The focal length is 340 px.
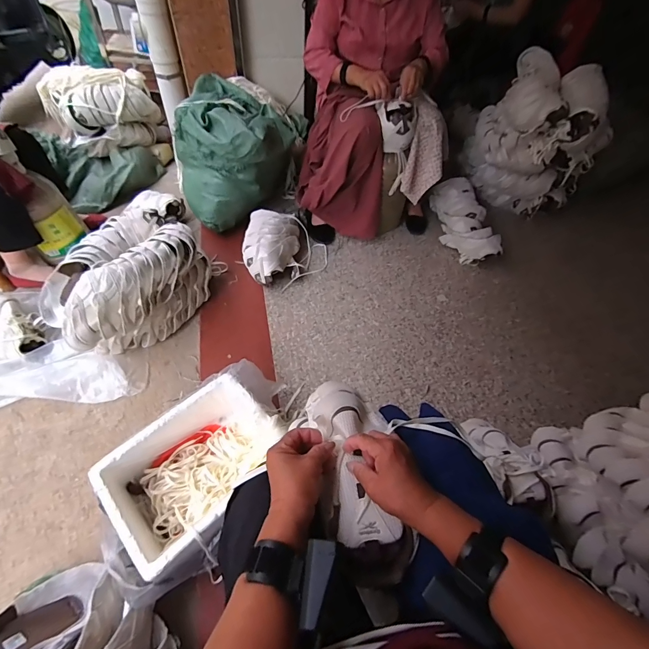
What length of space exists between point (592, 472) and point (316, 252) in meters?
1.041

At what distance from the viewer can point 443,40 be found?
1.216m

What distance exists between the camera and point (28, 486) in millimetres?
860

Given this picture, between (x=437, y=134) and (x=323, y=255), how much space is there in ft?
1.834

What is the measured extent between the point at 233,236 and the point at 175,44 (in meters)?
0.870

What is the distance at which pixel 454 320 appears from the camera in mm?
1160

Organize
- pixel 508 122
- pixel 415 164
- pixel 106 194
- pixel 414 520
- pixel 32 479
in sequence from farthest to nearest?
1. pixel 106 194
2. pixel 508 122
3. pixel 415 164
4. pixel 32 479
5. pixel 414 520

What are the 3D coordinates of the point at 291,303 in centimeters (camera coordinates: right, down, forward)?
(-11.1, -7.1, 116.9)

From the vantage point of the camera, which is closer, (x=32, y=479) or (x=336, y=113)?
(x=32, y=479)

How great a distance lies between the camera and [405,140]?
3.747ft

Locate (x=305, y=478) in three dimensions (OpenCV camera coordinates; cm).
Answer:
(-2.2, 17.5, 38.9)

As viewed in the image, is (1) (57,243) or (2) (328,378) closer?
(2) (328,378)

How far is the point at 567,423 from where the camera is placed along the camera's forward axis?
0.942m

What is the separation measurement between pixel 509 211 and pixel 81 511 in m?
1.822

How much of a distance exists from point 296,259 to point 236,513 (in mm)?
955

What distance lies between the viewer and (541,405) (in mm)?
972

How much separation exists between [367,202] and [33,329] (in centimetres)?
118.1

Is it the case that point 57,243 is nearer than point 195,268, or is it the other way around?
point 195,268

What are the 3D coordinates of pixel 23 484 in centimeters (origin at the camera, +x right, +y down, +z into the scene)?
(-75.3, 40.2, 86.0)

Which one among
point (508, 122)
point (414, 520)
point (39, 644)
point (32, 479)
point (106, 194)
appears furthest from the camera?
point (106, 194)

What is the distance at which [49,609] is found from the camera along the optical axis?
2.152 ft

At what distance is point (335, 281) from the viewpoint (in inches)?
48.92

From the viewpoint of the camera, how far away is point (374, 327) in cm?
112.9
